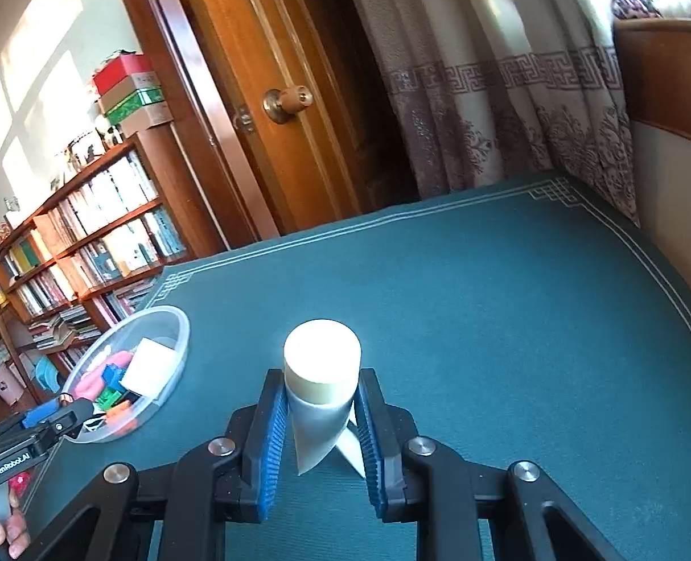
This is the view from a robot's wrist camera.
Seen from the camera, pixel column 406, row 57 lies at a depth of 0.565 m.
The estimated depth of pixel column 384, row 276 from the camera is 0.399 m.
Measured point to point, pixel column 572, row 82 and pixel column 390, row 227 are 0.325 m apart.
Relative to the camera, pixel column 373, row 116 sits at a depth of 0.894 m.
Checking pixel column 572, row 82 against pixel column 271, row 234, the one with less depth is pixel column 572, row 82.
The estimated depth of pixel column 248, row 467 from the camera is 0.068 m.
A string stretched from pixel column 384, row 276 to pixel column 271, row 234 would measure 1.270 m.
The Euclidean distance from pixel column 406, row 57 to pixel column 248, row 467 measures 0.700 m.
